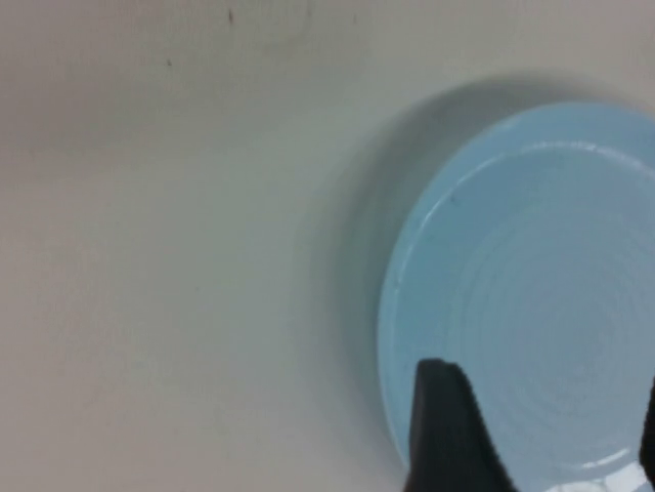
[request] Give me the depth of the point at (201, 366). (in cm) Roughly is fine.
[reply] In camera coordinates, the point at (201, 366) has a depth of 20 cm.
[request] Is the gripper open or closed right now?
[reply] The gripper looks open, with its dark fingers spread apart.
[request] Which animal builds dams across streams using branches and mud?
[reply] The beaver
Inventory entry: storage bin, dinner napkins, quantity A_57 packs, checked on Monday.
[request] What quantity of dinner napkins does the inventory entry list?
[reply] A_57 packs
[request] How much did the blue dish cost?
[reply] I can't tell its price from the photo.
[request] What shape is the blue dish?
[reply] Round
